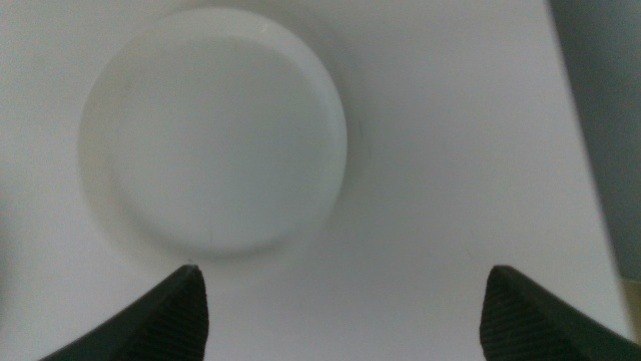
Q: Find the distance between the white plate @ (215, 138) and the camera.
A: Measured from the camera, the white plate @ (215, 138) is 32.7 centimeters away.
